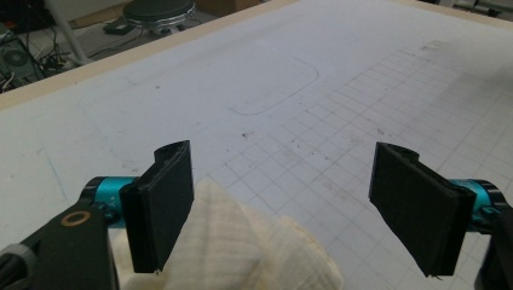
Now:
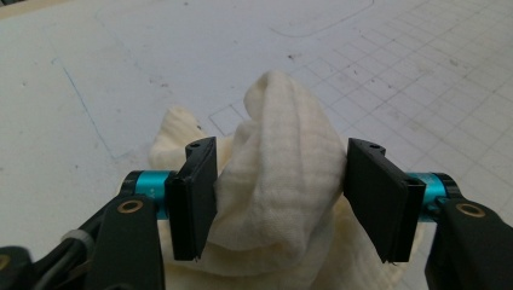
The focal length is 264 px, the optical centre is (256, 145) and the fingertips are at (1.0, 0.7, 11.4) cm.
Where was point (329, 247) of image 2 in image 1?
out of view
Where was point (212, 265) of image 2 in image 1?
out of view
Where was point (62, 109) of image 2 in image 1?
[44, 199]
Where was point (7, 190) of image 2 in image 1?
out of view
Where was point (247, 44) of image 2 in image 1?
[208, 124]
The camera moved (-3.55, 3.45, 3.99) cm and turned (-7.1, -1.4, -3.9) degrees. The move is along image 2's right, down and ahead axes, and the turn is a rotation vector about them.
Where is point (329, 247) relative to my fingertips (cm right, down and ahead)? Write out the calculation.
Match in image 1: out of view, so can't triangulate
Estimated depth ≈ 11.1 cm
Right of the camera = (x - centre x) * depth / focal length = (329 - 256) * 11.1 / 264 = 3.1 cm
Down from the camera = (y - centre y) * depth / focal length = (247 - 145) * 11.1 / 264 = 4.3 cm
Offset = (right, down, depth) - fingertips = (3.1, 4.3, 11.1) - (1.0, 0.7, 11.4) = (2.1, 3.6, -0.3) cm
Would closing now pinch that exact spot? no
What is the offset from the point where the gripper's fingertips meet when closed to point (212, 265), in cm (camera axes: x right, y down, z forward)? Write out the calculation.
Match in image 1: out of view, so can't triangulate
Estimated depth ≈ 10.6 cm
Right of the camera = (x - centre x) * depth / focal length = (212 - 256) * 10.6 / 264 = -1.8 cm
Down from the camera = (y - centre y) * depth / focal length = (265 - 145) * 10.6 / 264 = 4.8 cm
Offset = (right, down, depth) - fingertips = (-1.8, 4.8, 10.6) - (1.0, 0.7, 11.4) = (-2.8, 4.1, -0.8) cm
Would closing now pinch that exact spot? no
